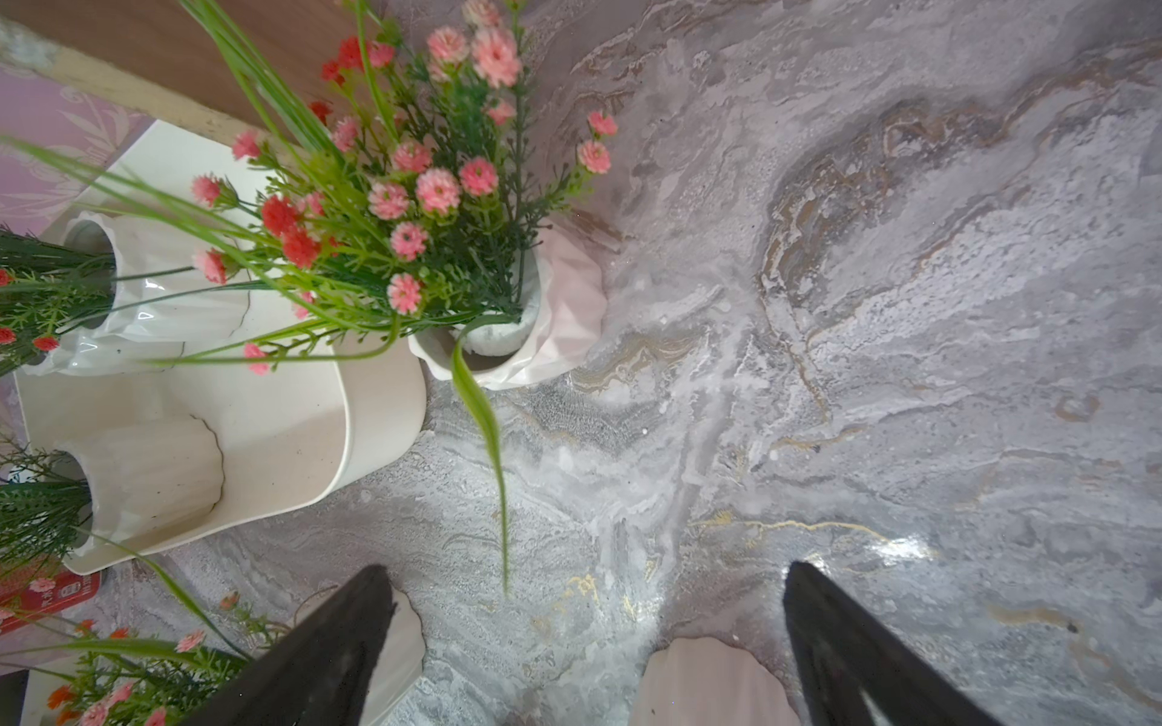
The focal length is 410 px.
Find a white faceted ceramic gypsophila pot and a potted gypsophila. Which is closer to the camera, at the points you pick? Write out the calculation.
White faceted ceramic gypsophila pot: pixel (151, 464), depth ≈ 33.0 cm
Potted gypsophila: pixel (401, 238), depth ≈ 11.1 cm
Comparison: 11.1 < 33.0
Answer: potted gypsophila
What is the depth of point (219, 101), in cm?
14.5
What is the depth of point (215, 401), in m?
0.376
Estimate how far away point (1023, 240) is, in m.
0.183
